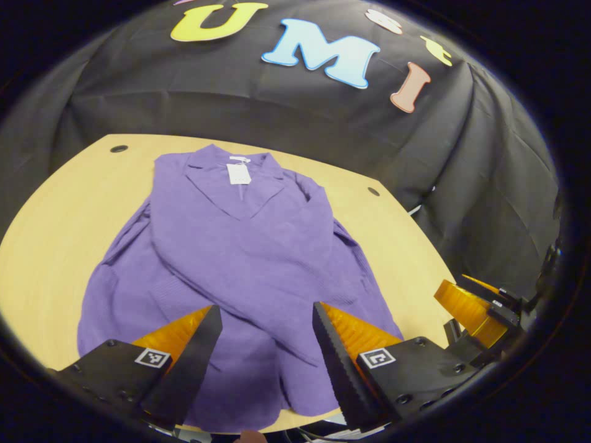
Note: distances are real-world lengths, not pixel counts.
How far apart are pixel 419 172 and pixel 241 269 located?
972 mm

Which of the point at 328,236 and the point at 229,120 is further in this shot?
the point at 229,120

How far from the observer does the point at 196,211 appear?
0.29 metres

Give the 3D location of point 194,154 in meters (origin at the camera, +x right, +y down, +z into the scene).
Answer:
(-0.266, -0.210, 0.455)

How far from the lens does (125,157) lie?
1.239 feet

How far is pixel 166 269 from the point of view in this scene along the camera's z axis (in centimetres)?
21.7

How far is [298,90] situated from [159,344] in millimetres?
789

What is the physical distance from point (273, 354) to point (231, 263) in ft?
0.48

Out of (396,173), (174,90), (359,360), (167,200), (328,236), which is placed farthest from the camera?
(396,173)

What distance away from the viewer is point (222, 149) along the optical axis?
530mm

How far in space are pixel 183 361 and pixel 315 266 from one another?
9.75 inches

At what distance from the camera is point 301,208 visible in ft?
1.44

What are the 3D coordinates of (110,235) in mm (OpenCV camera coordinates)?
(-296, 25, 212)

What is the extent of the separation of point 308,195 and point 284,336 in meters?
0.37

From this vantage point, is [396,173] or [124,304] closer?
[124,304]

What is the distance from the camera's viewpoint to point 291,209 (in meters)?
0.43

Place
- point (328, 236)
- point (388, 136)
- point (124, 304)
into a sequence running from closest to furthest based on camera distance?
1. point (124, 304)
2. point (328, 236)
3. point (388, 136)

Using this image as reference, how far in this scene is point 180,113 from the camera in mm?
537

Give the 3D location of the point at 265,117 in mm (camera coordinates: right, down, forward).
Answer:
(-98, -433, 624)

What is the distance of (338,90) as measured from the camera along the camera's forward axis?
1.861 ft

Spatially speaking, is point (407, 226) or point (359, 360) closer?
point (359, 360)

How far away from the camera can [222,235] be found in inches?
10.93

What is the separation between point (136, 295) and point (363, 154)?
0.90 metres
